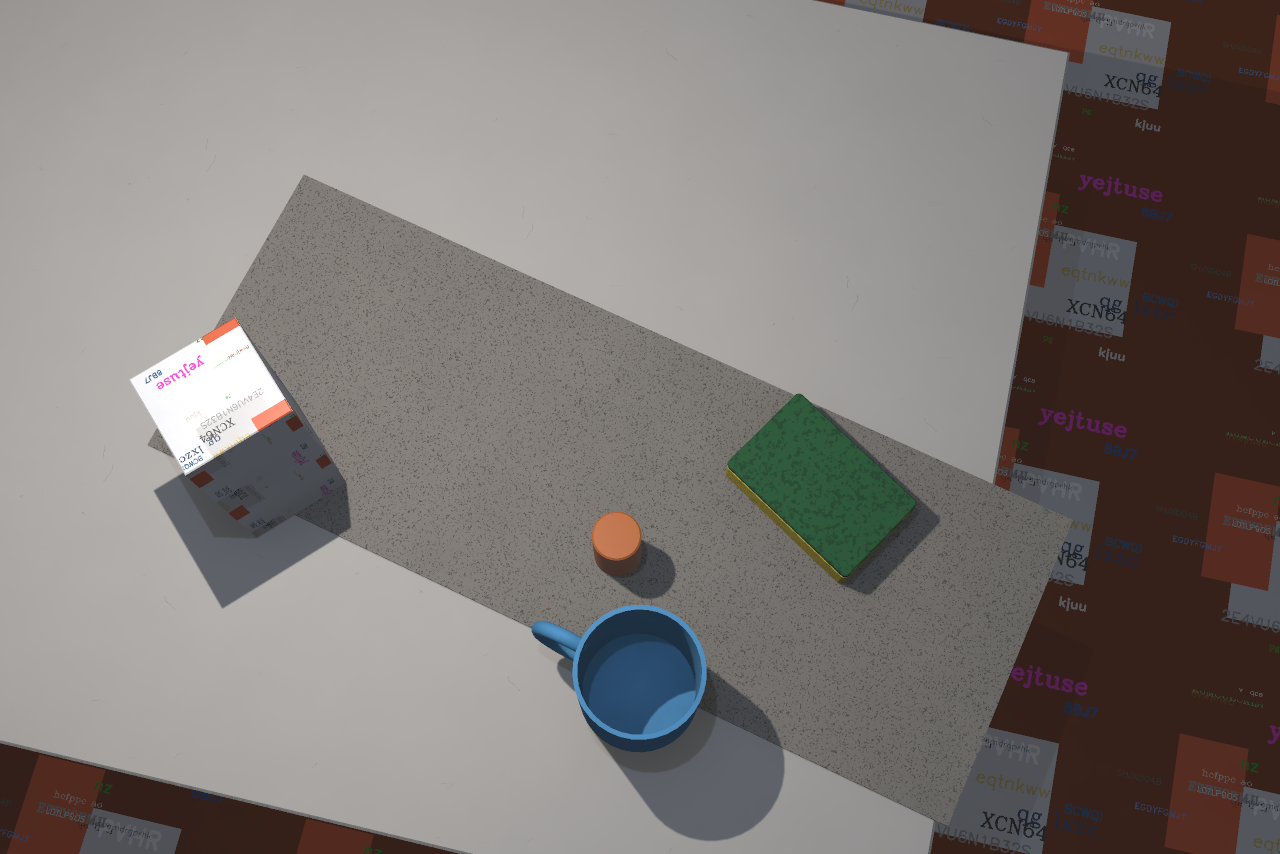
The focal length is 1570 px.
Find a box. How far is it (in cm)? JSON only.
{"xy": [237, 429], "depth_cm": 93.3}
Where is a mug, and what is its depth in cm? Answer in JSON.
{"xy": [633, 674], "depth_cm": 107.3}
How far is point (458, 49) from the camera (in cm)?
120.8
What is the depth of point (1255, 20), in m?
2.08
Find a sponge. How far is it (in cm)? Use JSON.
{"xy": [819, 488], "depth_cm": 108.0}
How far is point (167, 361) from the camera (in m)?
0.94
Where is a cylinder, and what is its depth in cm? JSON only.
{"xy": [617, 543], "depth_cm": 103.9}
